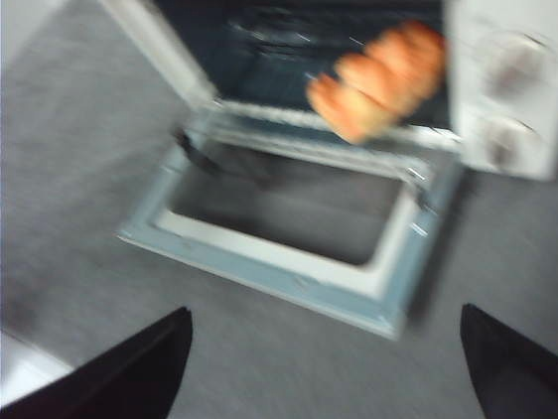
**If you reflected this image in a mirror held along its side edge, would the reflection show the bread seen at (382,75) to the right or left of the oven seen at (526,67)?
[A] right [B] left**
A

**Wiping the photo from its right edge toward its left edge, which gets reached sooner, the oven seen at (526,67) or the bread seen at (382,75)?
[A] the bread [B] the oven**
B

